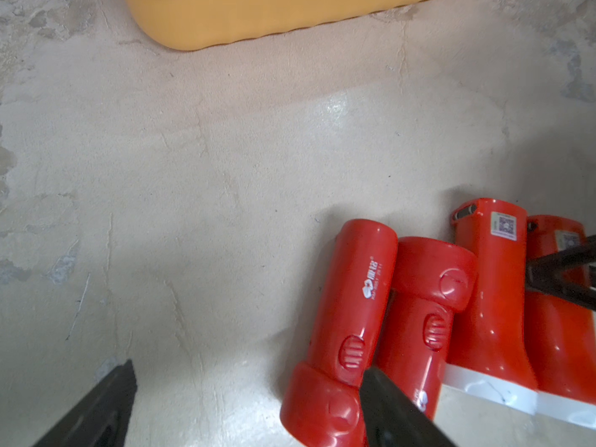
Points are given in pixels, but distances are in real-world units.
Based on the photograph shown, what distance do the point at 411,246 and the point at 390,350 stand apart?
0.06 metres

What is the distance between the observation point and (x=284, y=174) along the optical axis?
20.7 cm

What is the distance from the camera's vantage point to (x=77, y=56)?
0.612 ft

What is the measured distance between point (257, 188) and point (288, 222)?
0.03m

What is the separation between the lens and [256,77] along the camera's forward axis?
0.22 meters

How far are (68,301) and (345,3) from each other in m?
0.27

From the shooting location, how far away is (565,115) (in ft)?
0.89

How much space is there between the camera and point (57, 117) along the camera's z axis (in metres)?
0.18

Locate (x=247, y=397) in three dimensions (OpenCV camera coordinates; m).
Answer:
(-0.033, 0.102, 0.175)

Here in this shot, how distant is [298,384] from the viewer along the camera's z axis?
0.16m

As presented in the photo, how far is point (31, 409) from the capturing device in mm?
144

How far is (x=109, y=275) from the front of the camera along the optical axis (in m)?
0.17

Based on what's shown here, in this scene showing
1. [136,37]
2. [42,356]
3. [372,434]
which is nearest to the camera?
[372,434]

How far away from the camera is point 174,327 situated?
171 millimetres

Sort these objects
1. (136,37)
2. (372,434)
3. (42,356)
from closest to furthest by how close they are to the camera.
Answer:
(372,434) → (42,356) → (136,37)

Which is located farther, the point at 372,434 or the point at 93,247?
the point at 93,247

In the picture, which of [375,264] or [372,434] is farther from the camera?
[375,264]

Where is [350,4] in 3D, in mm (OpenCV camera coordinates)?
(36, -148, 213)

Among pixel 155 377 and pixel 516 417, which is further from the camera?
pixel 516 417

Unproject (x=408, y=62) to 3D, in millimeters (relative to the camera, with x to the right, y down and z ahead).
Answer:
(87, -122, 248)

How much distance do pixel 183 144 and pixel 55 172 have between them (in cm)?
8.8

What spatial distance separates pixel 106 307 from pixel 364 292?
0.519ft

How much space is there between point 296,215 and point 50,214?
166 millimetres
